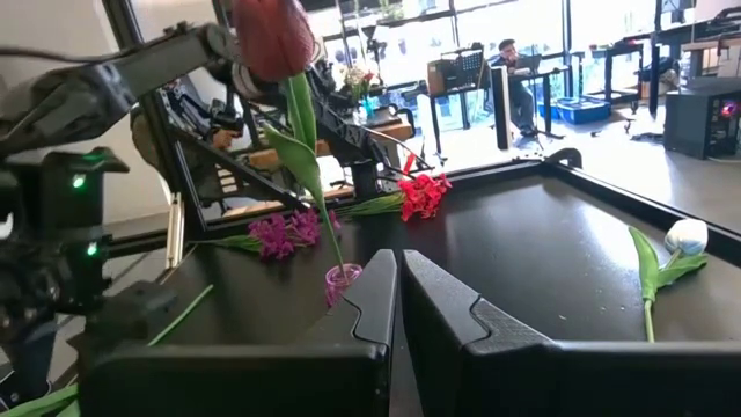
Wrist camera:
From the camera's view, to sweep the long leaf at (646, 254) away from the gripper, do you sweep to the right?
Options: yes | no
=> yes
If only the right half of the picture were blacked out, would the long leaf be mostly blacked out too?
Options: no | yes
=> yes
